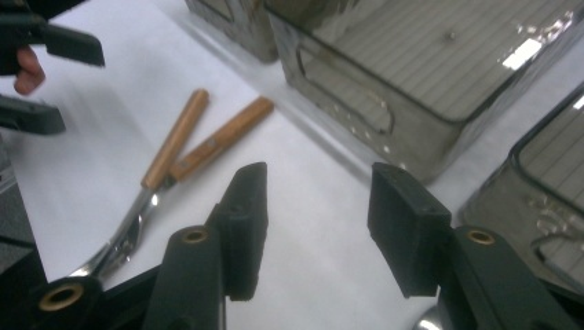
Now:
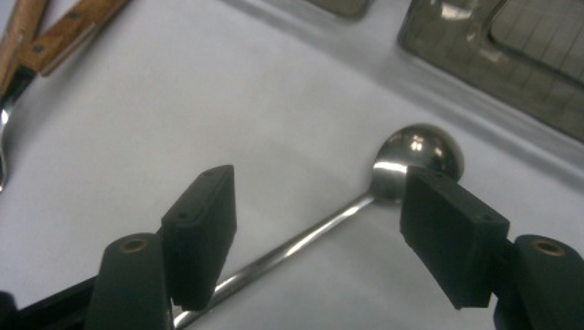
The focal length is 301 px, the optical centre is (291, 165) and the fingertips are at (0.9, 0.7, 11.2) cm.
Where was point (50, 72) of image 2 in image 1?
[185, 179]
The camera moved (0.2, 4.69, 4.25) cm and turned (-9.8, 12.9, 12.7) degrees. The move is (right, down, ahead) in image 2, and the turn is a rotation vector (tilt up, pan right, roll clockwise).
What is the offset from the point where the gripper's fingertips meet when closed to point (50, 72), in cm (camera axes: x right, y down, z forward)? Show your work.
Match in image 1: (185, 179)
Lens distortion: small
Without the rotation = (185, 179) rotated by (9.8, -12.9, -12.7) degrees = (102, 160)
Shift in y = 160 - 72 = 88 px
Pixels from centre = 160 - 165 = -5 px
Depth = (focal length * move down - pixels from centre * move ahead) / shift = (301 * 4.69 - (-5) * 4.25) / 88 = (1411.69 - (-21.25)) / 88 = 1432.94 / 88 = 16.3 cm
Right of the camera: about -13.3 cm
Down from the camera: about -5.1 cm
From the fingertips = (right, down, depth) - fingertips = (-13.3, -5.1, 16.3) - (0.9, 0.7, 11.2) = (-14.2, -5.8, 5.1) cm
Would closing now pinch that exact spot? no
